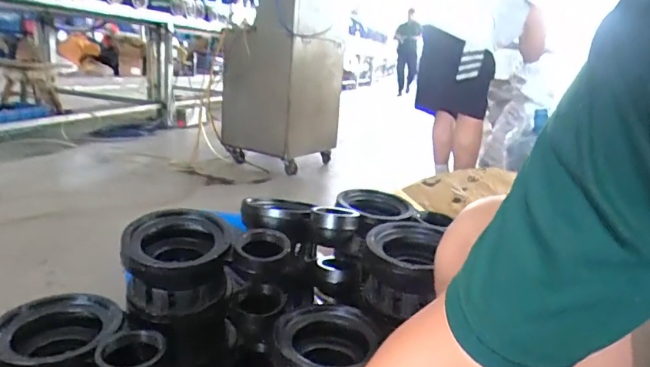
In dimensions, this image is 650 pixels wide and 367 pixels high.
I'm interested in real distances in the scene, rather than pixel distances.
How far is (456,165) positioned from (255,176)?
0.99m

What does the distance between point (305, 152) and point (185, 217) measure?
1.74 metres

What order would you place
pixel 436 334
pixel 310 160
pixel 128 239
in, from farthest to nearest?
pixel 310 160, pixel 128 239, pixel 436 334

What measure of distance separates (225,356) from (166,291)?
0.15 m

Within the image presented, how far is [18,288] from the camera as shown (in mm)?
1041

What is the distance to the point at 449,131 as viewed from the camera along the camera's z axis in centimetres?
215.7

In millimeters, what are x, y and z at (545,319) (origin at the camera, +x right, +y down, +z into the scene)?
(128, 79, 267)

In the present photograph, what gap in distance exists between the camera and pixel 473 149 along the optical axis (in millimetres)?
1927

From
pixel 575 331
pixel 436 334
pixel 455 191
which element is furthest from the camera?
pixel 455 191

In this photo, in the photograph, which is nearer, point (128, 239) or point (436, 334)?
point (436, 334)

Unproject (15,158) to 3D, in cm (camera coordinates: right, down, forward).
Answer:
(-138.1, -11.0, 205.9)

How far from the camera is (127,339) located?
1.799 feet

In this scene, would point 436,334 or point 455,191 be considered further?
point 455,191

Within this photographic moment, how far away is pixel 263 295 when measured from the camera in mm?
676

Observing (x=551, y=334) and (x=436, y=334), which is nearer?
(x=551, y=334)

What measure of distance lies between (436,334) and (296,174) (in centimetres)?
206.8

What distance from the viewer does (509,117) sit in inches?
79.16

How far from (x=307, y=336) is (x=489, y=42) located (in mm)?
1548

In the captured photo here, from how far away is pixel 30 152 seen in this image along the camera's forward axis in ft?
6.75

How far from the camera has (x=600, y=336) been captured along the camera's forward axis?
0.27 metres

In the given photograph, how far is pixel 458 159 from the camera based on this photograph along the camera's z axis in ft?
6.16

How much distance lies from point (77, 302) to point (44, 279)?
58.9cm

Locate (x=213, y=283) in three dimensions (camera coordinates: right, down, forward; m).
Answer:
(-0.151, 0.135, 0.624)
